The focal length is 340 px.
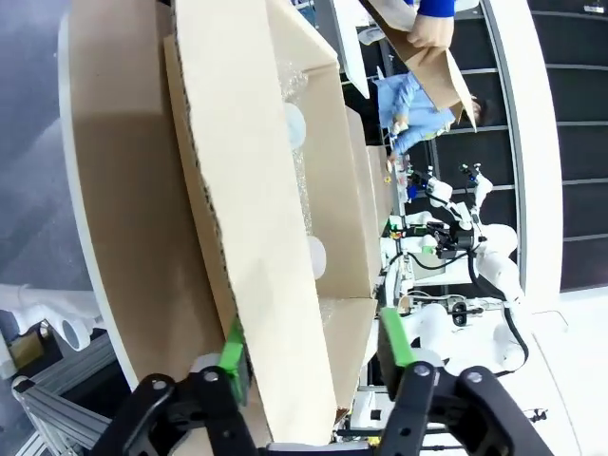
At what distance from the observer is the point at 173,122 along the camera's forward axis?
0.268 m

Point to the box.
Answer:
[256, 218]

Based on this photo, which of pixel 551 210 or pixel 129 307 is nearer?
pixel 129 307

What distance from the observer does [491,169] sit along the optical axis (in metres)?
4.482

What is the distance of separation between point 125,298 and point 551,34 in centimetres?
586.1

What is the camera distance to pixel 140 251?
0.741 ft

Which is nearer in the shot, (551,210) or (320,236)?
(320,236)

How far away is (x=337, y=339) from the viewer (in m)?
0.434

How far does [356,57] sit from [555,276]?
494.7cm

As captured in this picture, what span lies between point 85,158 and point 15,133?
882 millimetres

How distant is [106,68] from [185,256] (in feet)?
0.530

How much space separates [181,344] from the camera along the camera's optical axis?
0.255 m

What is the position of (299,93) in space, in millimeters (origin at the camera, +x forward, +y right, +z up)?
(465, -6, 199)

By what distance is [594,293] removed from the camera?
163.69 inches

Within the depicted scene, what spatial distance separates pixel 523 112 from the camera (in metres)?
3.955

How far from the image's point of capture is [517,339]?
3.372 ft

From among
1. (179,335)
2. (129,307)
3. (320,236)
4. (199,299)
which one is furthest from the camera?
(320,236)

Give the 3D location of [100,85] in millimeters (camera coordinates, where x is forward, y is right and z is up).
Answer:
(192, -139, 101)
